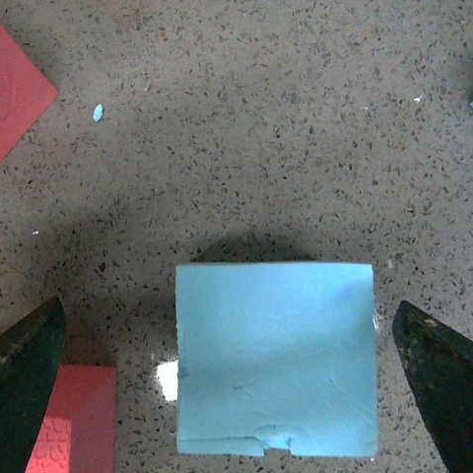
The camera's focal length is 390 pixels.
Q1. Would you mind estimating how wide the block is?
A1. 57 mm

